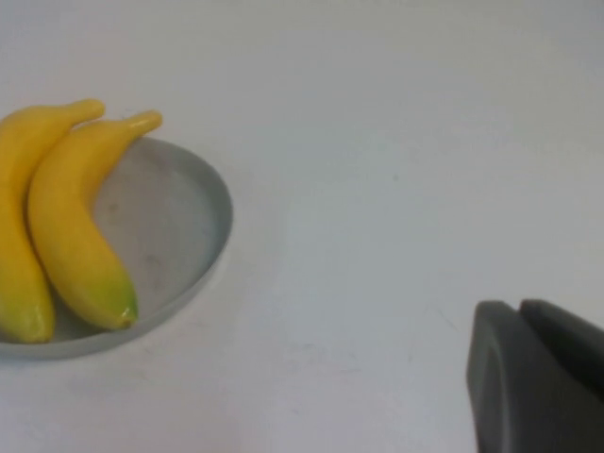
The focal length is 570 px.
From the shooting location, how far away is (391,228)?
0.382 metres

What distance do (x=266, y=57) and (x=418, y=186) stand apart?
0.211 metres

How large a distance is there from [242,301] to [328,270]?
0.190 feet

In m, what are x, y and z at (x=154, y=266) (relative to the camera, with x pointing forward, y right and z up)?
(0.348, -0.089, -0.017)

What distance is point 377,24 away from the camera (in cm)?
59.5

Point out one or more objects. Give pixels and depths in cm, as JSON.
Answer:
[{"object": "grey plate", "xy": [180, 217], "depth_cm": 37.8}, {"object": "bananas", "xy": [66, 217], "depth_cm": 30.6}]

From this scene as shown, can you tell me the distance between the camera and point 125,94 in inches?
18.76

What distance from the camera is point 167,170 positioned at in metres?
0.410

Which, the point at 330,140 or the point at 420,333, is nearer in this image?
the point at 420,333

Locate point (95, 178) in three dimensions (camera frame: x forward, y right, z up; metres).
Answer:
(0.354, -0.126, 0.037)

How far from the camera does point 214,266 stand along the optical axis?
1.096 ft

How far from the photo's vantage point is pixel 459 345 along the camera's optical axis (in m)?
0.319

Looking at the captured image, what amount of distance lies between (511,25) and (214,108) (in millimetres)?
345

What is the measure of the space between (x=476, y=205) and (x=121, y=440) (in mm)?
273

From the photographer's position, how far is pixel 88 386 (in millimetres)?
291

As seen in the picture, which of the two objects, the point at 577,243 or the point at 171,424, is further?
the point at 577,243

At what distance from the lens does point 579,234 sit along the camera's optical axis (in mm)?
387

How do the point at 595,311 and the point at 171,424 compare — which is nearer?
the point at 171,424
